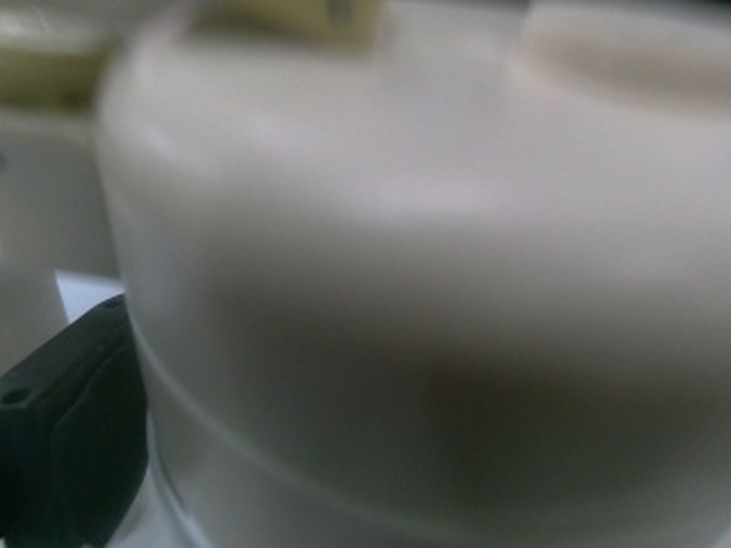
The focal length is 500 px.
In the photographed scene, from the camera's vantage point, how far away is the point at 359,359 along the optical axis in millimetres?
38

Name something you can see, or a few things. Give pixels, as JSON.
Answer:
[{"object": "jar", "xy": [469, 284]}]

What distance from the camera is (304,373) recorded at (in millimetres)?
39

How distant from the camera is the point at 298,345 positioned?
1.52 inches

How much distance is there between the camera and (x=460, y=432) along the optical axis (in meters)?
0.038

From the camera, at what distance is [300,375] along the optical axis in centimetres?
3.9

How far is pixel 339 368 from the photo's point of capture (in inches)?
1.50
